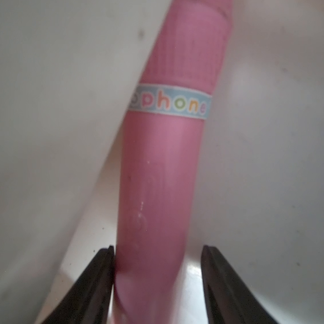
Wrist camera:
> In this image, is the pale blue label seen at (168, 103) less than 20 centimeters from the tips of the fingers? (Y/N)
Y.
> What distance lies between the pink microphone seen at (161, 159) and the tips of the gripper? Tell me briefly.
The pink microphone seen at (161, 159) sits 53 millimeters from the gripper's fingertips.
